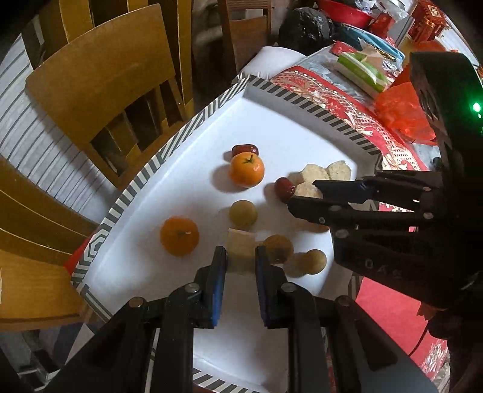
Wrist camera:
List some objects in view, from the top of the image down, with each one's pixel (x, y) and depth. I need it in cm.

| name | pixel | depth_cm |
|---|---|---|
| red date | [237, 149] | 19.3 |
| white tray | [126, 258] | 14.8 |

